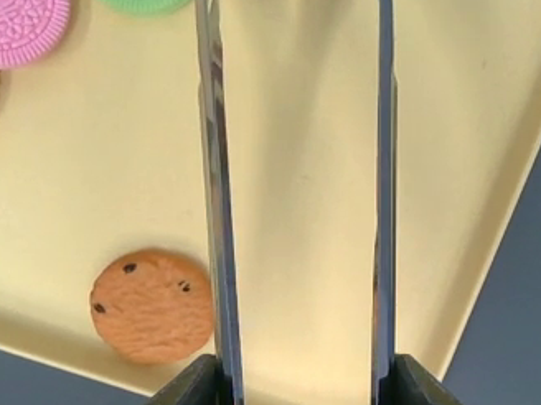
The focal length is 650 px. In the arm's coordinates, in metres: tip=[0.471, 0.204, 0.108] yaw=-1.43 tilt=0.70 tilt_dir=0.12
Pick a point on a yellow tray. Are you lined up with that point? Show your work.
Yellow tray: pixel (81, 172)
Going straight down, the gripper lands at: (304, 296)
Gap right in the image: about -0.076 m
Gap up in the image: about 0.043 m
Image right, in the arm's axes = (cos(yaw), sin(yaw)) = (cos(-1.43), sin(-1.43)) = (0.140, -0.990)
Image up, in the arm's axes = (-sin(yaw), cos(yaw)) = (0.990, 0.140)
Move = gap right * image right + gap up * image up = -0.076 * (0.140, -0.990) + 0.043 * (0.990, 0.140) = (0.032, 0.081) m
Target = tip + move = (0.471, 0.204) + (0.032, 0.081) = (0.503, 0.285) m
Length of the move = sqrt(0.032^2 + 0.081^2) = 0.087 m
Lined up (within 0.02 m)? 0.087 >= 0.02, so no
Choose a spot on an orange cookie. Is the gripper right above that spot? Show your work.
Orange cookie: pixel (150, 298)
Going straight down, the gripper lands at: (304, 296)
Gap right in the image: about -0.052 m
Gap up in the image: about 0.000 m
Image right, in the arm's axes = (cos(yaw), sin(yaw)) = (cos(-1.43), sin(-1.43)) = (0.140, -0.990)
Image up, in the arm's axes = (-sin(yaw), cos(yaw)) = (0.990, 0.140)
Move = gap right * image right + gap up * image up = -0.052 * (0.140, -0.990) + 0.000 * (0.990, 0.140) = (-0.007, 0.051) m
Target = tip + move = (0.471, 0.204) + (-0.007, 0.051) = (0.464, 0.255) m
Length of the move = sqrt((-0.007)^2 + 0.051^2) = 0.051 m
Lined up (within 0.02 m)? 0.051 >= 0.02, so no
